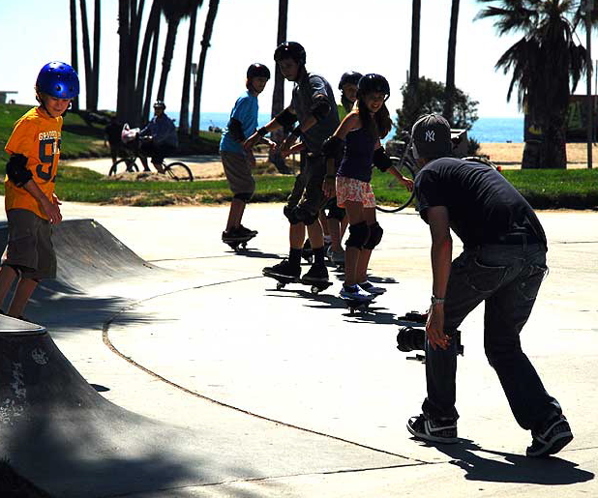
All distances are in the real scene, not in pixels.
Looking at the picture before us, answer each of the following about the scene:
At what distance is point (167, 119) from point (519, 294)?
63.0 feet

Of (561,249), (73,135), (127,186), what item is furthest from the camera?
(73,135)

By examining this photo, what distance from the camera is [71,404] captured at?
15.8 ft

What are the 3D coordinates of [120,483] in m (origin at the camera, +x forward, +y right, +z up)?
(4.33, -0.68, -0.90)

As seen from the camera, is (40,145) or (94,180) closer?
(40,145)

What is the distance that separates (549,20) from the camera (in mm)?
39370

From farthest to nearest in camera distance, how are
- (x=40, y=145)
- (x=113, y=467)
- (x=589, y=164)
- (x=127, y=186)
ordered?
(x=589, y=164) → (x=127, y=186) → (x=40, y=145) → (x=113, y=467)

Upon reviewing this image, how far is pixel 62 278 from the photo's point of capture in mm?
9560

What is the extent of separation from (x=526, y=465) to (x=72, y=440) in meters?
1.94

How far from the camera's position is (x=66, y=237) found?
10301mm

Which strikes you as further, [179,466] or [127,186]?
[127,186]

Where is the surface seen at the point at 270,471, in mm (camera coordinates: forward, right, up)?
(4655, -117, -915)

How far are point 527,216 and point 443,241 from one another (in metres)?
0.44

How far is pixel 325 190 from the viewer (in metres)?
9.01

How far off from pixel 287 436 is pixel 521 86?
35604mm

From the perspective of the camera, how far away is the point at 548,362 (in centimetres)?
691

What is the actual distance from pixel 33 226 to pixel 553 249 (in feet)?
23.9

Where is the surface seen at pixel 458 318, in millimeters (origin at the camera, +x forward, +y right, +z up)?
(5123, 720, -315)

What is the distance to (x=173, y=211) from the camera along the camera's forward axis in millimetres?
17339

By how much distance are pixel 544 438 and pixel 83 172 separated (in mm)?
25882

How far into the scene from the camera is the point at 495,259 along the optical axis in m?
5.02

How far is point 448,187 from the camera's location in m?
5.04

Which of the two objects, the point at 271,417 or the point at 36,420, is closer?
the point at 36,420
